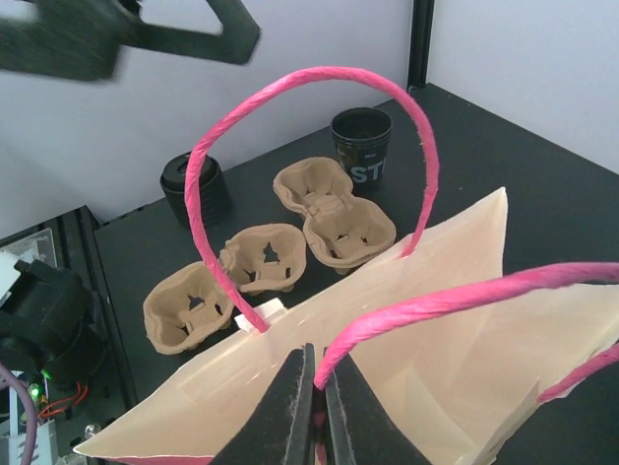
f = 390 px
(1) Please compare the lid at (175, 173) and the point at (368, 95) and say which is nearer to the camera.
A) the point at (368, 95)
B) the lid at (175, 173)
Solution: B) the lid at (175, 173)
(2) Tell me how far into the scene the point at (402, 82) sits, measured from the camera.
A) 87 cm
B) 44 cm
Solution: A) 87 cm
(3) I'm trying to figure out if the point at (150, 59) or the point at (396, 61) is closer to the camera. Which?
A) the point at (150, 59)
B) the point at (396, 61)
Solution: A) the point at (150, 59)
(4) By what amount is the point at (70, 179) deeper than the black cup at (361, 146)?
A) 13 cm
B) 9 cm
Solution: B) 9 cm
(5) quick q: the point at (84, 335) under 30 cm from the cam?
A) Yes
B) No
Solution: B) No
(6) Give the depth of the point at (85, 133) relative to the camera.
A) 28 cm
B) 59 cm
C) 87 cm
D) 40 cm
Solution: B) 59 cm
